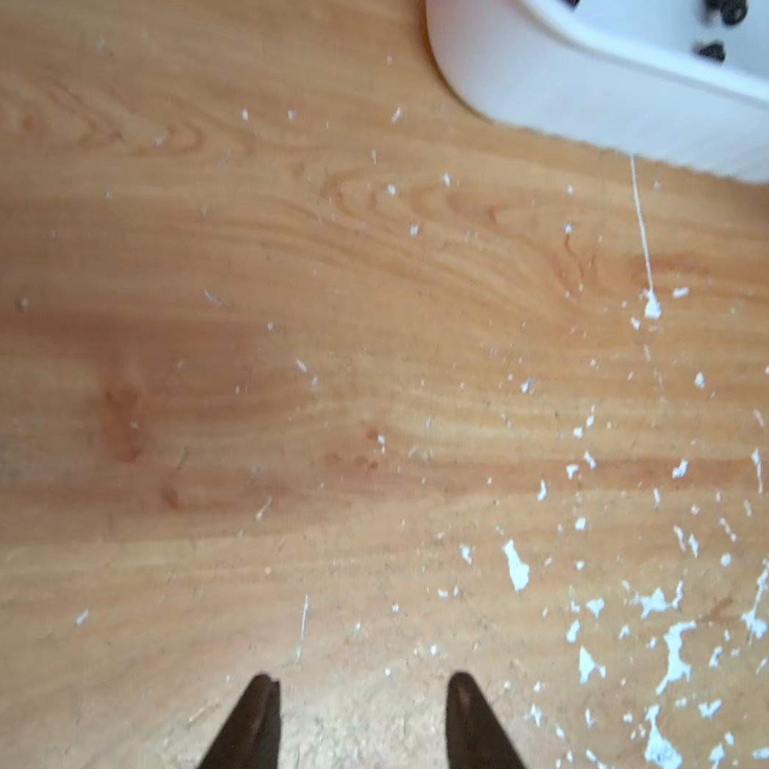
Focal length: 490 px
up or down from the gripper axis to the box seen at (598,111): Up.
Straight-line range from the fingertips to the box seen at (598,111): 9 in.
